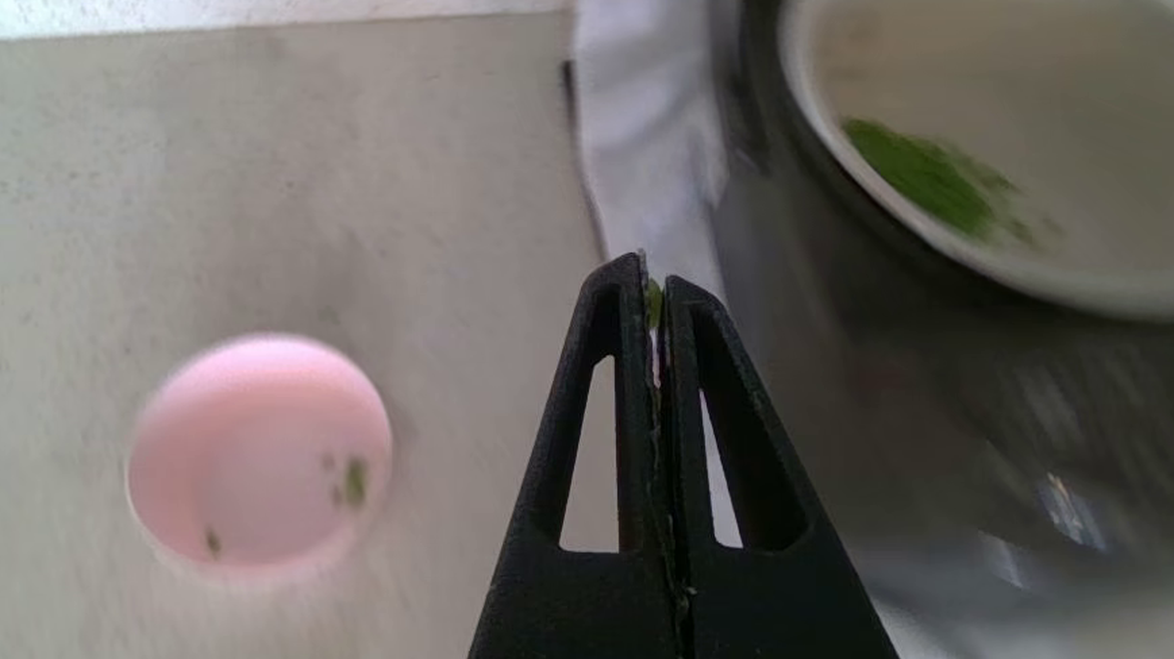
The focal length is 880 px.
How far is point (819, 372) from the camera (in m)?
0.35
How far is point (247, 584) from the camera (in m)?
0.42
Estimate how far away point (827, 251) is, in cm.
34.7
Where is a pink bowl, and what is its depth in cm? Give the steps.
Position in the image: (260, 446)
Opposite edges: (130, 457), (391, 457)
Size in pixels = 391 - 130 = 261 px
Physical size ≈ 12.4 cm
Distance = focal length · physical size / size in pixels = 880 · 12.4 / 261 = 41.8 cm
